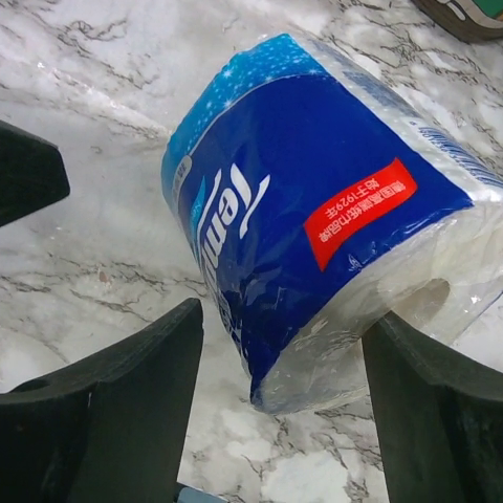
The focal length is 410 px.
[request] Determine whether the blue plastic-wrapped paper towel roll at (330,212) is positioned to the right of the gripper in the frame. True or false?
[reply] true
